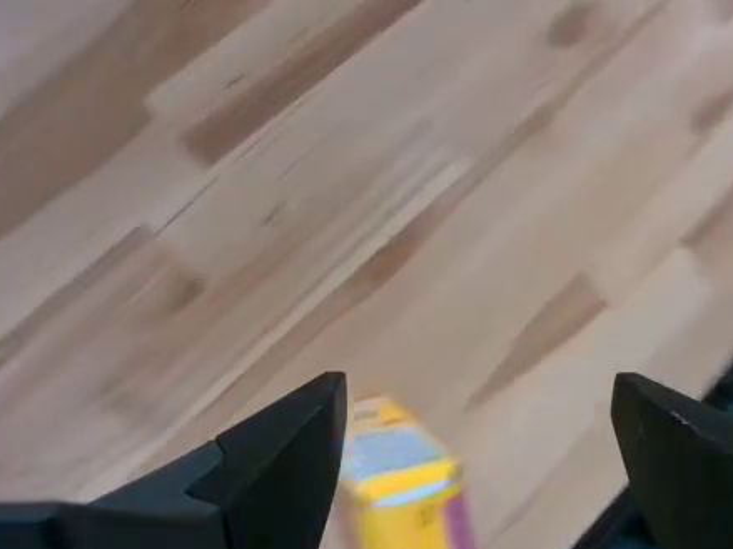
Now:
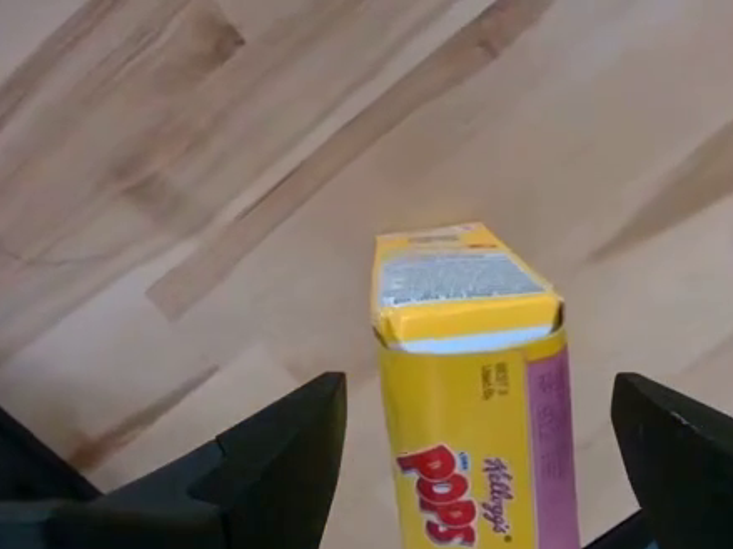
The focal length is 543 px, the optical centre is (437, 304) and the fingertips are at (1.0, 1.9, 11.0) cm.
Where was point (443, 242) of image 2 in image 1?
[367, 420]
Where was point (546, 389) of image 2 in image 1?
[455, 517]
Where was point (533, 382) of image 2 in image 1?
[448, 514]
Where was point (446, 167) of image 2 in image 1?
[357, 360]
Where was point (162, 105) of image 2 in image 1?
[139, 340]
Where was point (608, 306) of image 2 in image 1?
[484, 442]
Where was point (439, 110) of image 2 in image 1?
[347, 323]
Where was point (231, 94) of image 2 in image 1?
[192, 328]
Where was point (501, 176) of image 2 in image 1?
[397, 360]
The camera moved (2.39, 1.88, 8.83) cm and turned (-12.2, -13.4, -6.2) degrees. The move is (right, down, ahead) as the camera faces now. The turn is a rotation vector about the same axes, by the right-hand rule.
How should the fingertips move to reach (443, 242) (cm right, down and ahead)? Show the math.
Same point in image 1: (367, 420)
Lens distortion: small
With the camera's turn undone = (367, 420) rotated by (12.2, 13.4, 6.2) degrees = (489, 301)
Shift in y = 301 - 242 = 59 px
Pixels from centre = 301 - 304 = -3 px
Depth = (focal length * move down - pixels from centre * move ahead) / shift = (543 * 1.88 - (-3) * 8.83) / 59 = (1020.84 - (-26.49)) / 59 = 1047.33 / 59 = 17.8 cm
Right of the camera = (x - centre x) * depth / focal length = (443 - 437) * 17.8 / 543 = 0.2 cm
Down from the camera = (y - centre y) * depth / focal length = (242 - 304) * 17.8 / 543 = -2.0 cm
Offset = (right, down, depth) - fingertips = (0.2, -2.0, 17.8) - (1.0, 1.9, 11.0) = (-0.8, -3.9, 6.8) cm
Would closing now pinch that exact spot? no
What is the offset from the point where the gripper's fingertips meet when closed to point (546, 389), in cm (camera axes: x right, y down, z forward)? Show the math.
Same point in image 1: (455, 517)
Lens distortion: small
With the camera's turn undone = (455, 517) rotated by (12.2, 13.4, 6.2) degrees = (564, 404)
Shift in x = 564 - 546 = 18 px
Pixels from centre = 564 - 437 = 127 px
Depth = (focal length * move right - pixels from centre * move ahead) / shift = (543 * 2.39 - 127 * 8.83) / 18 = (1297.77 - 1121.41) / 18 = 176.36 / 18 = 9.8 cm
Right of the camera = (x - centre x) * depth / focal length = (546 - 437) * 9.8 / 543 = 2.0 cm
Down from the camera = (y - centre y) * depth / focal length = (389 - 304) * 9.8 / 543 = 1.5 cm
Offset = (right, down, depth) - fingertips = (2.0, 1.5, 9.8) - (1.0, 1.9, 11.0) = (1.0, -0.4, -1.2) cm
Would closing now pinch that exact spot? yes
